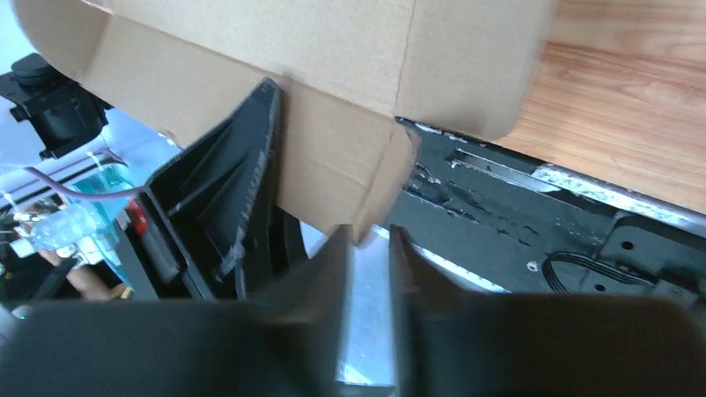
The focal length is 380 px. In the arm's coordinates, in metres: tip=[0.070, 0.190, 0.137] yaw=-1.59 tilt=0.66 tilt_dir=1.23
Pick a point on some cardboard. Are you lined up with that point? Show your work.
Cardboard: at (133, 40)
Going straight down, the gripper lands at: (375, 209)
Offset right in the picture ≈ -0.214 m
Offset up in the picture ≈ 0.026 m
Picture right, in the arm's axes = (cos(yaw), sin(yaw)) = (cos(-1.59), sin(-1.59)) = (-0.019, -1.000)
Picture up, in the arm's axes = (-sin(yaw), cos(yaw)) = (1.000, -0.019)
Move = offset right · picture right + offset up · picture up = -0.214 · (-0.019, -1.000) + 0.026 · (1.000, -0.019) = (0.030, 0.214) m
Goal = tip + move = (0.070, 0.190) + (0.030, 0.214) = (0.100, 0.404) m
Distance to move = √(0.030² + 0.214²) = 0.216 m
Lined up (within 0.02 m)? 0.216 ≥ 0.02, so no
